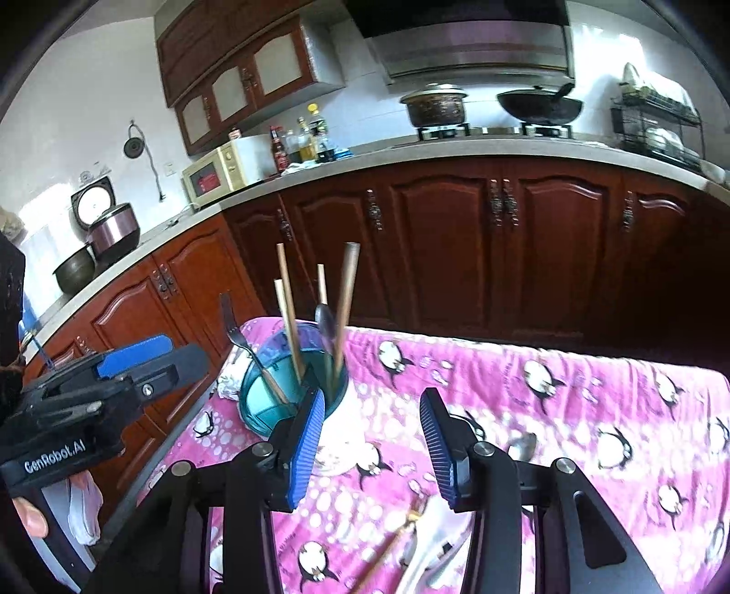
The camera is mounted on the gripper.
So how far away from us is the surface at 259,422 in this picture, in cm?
Depth: 26 cm.
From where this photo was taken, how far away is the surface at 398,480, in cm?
About 27 cm from the camera.
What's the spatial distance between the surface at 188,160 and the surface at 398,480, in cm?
About 205 cm, straight-line.
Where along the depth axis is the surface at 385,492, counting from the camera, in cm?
Estimated at 27 cm.
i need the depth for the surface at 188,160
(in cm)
That's 134 cm.
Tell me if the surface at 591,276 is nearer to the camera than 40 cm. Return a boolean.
false
